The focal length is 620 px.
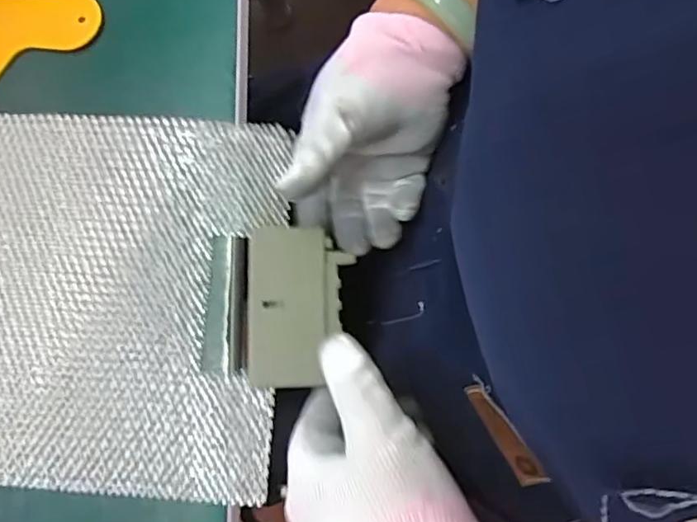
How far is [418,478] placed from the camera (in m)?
0.237

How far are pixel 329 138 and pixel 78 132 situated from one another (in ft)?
0.478

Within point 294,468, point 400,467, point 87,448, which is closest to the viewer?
point 400,467

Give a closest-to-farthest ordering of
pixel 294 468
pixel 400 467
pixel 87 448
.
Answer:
pixel 400 467
pixel 294 468
pixel 87 448

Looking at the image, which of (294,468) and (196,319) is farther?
(196,319)

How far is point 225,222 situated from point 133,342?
81 mm

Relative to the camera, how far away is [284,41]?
108.8cm

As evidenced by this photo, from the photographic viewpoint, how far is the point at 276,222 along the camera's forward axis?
0.346m

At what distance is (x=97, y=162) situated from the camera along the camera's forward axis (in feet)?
1.137

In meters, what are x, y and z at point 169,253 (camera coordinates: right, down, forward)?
(-0.099, -0.004, 0.341)

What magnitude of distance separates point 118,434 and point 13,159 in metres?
0.166

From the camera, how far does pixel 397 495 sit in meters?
0.230

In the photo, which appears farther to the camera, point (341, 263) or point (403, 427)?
point (341, 263)

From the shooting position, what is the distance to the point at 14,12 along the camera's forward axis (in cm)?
37.8

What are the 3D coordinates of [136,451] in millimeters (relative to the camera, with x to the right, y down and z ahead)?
(-109, 98, 319)

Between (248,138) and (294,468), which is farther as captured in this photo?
(248,138)

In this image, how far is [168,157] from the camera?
0.347 metres

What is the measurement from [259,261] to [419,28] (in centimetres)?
15.1

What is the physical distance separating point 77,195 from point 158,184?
0.153 feet

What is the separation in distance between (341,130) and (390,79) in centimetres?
3.9

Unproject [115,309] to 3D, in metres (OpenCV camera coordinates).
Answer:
(-0.126, 0.026, 0.335)

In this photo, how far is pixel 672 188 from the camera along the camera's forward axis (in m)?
0.152

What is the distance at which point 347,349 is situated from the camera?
0.900 ft
